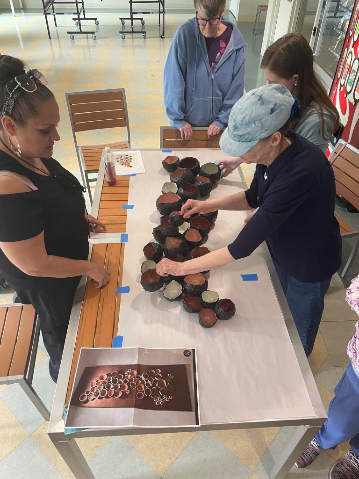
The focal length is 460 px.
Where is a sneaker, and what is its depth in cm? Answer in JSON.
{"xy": [308, 454], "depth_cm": 208.3}
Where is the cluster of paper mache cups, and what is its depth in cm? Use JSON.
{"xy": [185, 241], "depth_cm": 202.0}
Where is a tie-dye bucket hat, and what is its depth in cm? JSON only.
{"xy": [256, 118], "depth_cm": 153.5}
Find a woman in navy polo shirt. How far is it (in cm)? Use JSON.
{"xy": [279, 205], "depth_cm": 163.4}
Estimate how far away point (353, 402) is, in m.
1.766
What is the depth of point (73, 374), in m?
1.621
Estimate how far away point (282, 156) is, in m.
1.656
